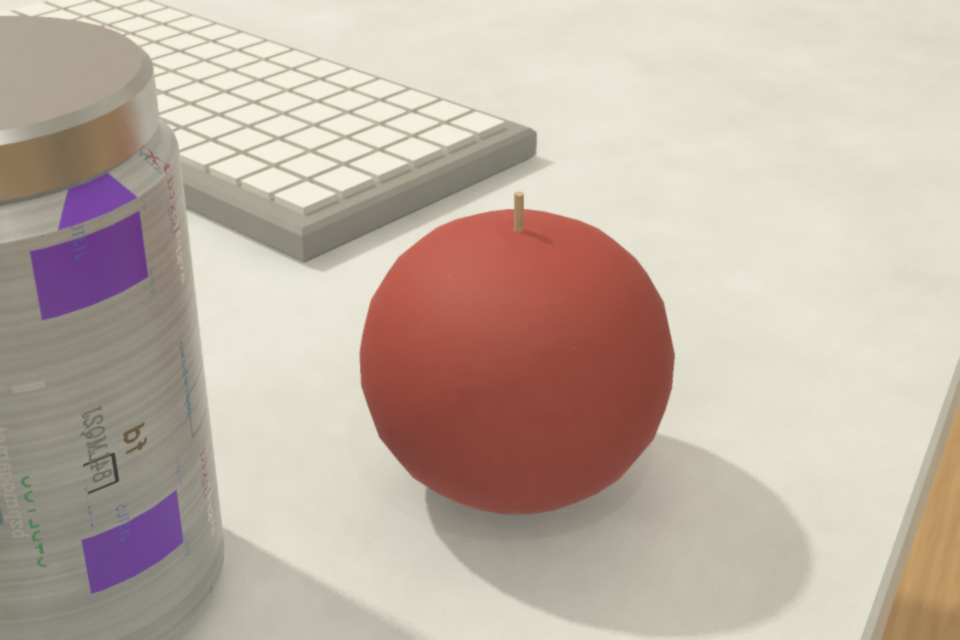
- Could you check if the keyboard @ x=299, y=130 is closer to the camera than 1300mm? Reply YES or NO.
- YES
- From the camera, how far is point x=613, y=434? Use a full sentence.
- The z-distance from the camera to point x=613, y=434 is 347mm.
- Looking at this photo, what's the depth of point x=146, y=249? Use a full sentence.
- The camera depth at point x=146, y=249 is 288mm.
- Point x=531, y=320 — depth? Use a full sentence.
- The z-distance from the camera to point x=531, y=320 is 337mm.
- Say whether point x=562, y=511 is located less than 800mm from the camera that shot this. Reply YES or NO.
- YES
